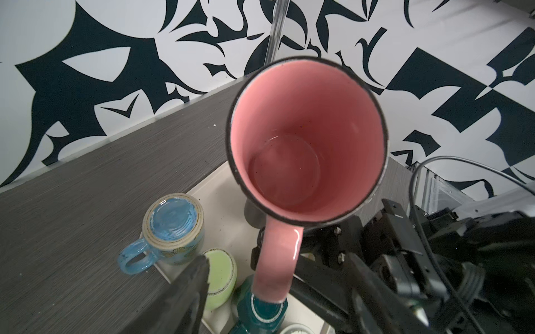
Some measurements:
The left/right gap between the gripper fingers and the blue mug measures 14.6 centimetres left.
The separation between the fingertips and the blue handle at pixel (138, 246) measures 26.9 centimetres.
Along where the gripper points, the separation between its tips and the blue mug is 13.2 centimetres.
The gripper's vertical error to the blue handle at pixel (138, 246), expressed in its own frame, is 13.6 centimetres down.
